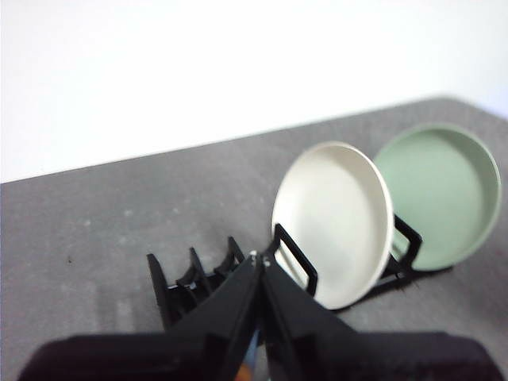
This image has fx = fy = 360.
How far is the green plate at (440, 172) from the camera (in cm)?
51.0
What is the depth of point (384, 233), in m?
0.373
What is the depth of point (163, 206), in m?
0.643
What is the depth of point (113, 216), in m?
0.620
